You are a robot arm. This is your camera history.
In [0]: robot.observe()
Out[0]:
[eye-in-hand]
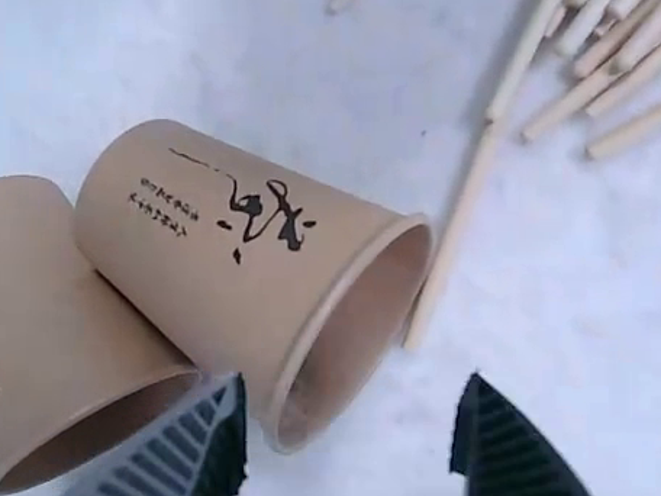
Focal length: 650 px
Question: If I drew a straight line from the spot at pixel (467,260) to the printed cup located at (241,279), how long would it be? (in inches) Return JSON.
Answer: {"estimate_in": 3}

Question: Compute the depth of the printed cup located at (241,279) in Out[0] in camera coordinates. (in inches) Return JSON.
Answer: {"estimate_in": 6}

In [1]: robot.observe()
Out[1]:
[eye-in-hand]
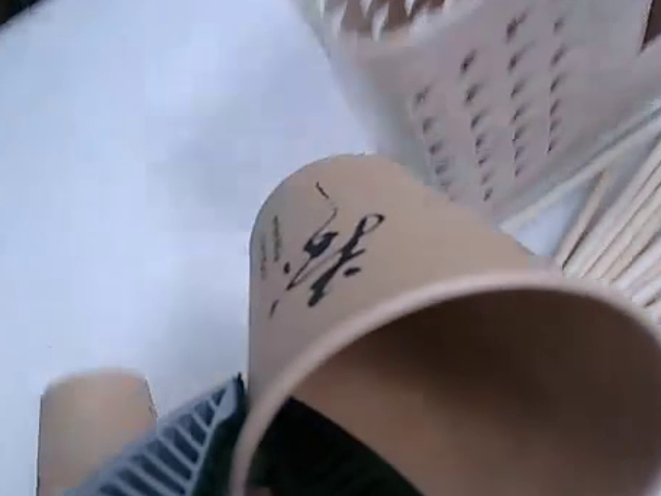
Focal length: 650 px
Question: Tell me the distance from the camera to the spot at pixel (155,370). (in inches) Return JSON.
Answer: {"estimate_in": 14}

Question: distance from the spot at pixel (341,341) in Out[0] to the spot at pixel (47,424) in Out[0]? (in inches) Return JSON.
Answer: {"estimate_in": 4}

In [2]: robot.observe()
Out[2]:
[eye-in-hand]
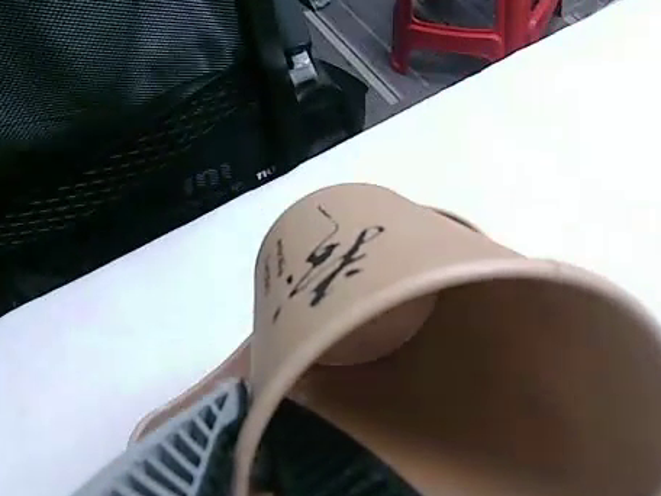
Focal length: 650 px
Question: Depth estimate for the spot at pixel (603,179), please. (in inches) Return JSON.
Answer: {"estimate_in": 18}

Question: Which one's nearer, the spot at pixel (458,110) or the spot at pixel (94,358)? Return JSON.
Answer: {"estimate": "spot at pixel (94,358)"}

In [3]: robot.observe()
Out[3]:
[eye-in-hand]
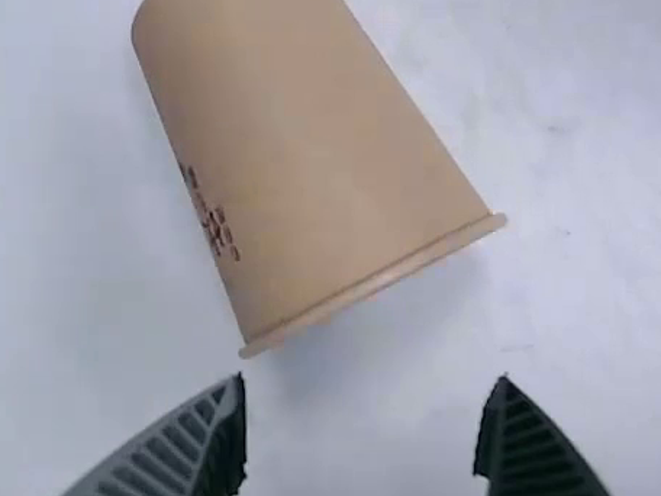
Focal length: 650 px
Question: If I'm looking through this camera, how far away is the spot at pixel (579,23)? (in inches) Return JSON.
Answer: {"estimate_in": 7}

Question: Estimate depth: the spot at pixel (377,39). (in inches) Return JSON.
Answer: {"estimate_in": 8}

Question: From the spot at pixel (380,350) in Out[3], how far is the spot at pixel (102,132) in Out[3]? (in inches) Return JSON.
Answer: {"estimate_in": 5}

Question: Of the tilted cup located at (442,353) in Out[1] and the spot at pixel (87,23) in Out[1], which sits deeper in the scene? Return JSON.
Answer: {"estimate": "spot at pixel (87,23) in Out[1]"}

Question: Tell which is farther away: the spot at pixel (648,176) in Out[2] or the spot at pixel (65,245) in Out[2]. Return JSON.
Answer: {"estimate": "spot at pixel (65,245) in Out[2]"}

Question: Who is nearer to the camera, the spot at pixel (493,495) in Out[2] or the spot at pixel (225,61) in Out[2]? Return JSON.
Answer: {"estimate": "spot at pixel (493,495) in Out[2]"}

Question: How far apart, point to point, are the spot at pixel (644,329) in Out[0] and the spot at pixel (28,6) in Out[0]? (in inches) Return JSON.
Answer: {"estimate_in": 9}

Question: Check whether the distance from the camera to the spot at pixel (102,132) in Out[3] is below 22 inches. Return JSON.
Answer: {"estimate": true}

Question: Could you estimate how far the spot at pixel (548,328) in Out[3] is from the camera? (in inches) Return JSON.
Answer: {"estimate_in": 8}

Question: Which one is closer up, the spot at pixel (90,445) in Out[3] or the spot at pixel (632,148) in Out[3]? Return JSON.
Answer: {"estimate": "spot at pixel (632,148) in Out[3]"}

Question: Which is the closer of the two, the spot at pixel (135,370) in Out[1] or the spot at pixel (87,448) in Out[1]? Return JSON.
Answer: {"estimate": "spot at pixel (87,448) in Out[1]"}

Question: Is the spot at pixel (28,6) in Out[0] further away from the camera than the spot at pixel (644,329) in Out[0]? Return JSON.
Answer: {"estimate": true}

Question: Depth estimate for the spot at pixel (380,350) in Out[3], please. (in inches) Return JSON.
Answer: {"estimate_in": 9}

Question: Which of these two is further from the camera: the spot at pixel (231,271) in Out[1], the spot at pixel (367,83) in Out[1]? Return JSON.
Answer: {"estimate": "spot at pixel (231,271) in Out[1]"}

